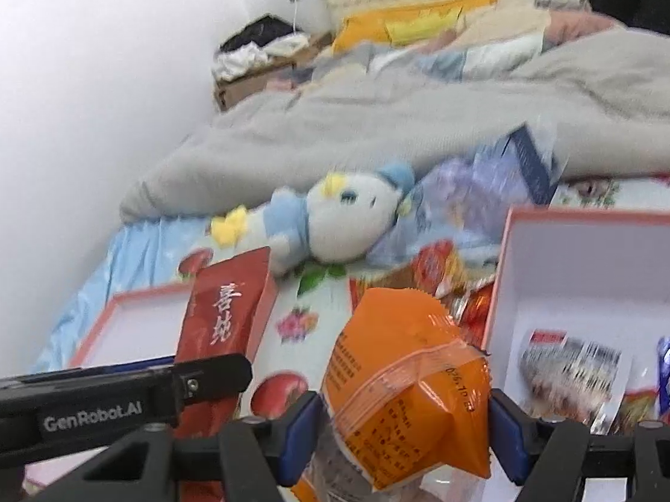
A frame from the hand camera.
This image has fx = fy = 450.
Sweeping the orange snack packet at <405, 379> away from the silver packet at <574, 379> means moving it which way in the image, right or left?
left
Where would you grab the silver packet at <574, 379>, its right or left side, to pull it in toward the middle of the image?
left
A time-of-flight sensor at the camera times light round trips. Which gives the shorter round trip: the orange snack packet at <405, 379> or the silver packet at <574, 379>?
the orange snack packet
